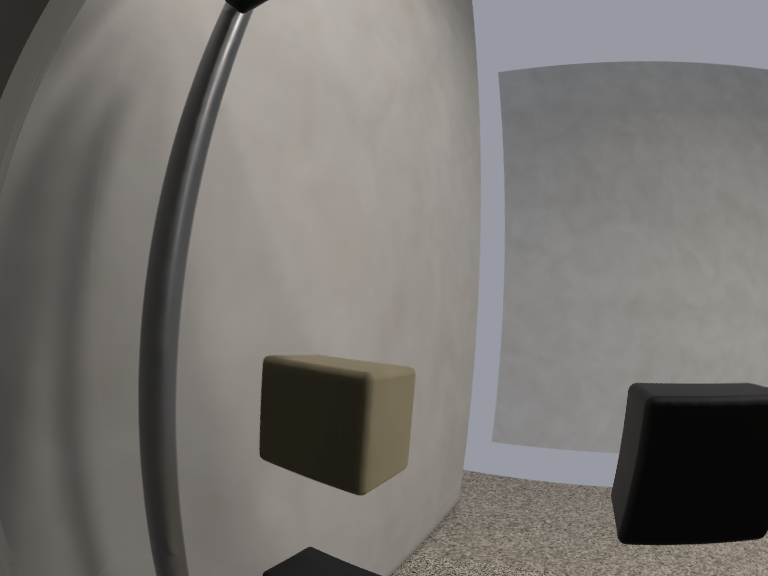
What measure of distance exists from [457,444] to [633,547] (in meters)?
1.484

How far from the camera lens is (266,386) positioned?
185mm

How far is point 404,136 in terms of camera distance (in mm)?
1655

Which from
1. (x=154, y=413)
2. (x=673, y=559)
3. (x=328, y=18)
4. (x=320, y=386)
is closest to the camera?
(x=320, y=386)

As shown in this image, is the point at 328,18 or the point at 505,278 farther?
the point at 505,278

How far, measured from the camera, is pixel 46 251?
1.485 feet

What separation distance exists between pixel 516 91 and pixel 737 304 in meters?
4.174

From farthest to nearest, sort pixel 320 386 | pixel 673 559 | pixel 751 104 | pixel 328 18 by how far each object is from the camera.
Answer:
1. pixel 751 104
2. pixel 673 559
3. pixel 328 18
4. pixel 320 386

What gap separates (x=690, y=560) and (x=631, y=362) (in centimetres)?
270.1

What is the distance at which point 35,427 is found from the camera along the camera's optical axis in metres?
0.413

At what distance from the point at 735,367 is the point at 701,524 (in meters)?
4.998

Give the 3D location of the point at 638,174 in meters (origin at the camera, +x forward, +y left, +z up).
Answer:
(3.804, -3.210, 1.431)

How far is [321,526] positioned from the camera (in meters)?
1.120

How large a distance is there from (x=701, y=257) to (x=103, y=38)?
5.200 metres

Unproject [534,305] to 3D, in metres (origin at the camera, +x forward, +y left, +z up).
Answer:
(4.309, -1.838, -0.214)

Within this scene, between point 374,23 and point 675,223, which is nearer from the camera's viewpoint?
point 374,23

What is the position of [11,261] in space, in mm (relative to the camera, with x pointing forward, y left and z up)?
(393, 610, 43)

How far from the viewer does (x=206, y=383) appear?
769 mm

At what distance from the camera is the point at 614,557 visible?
1543 mm

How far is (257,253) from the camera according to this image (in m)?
0.913

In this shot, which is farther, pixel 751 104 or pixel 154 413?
pixel 751 104

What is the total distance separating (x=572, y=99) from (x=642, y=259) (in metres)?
2.412

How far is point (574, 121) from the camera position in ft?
14.020
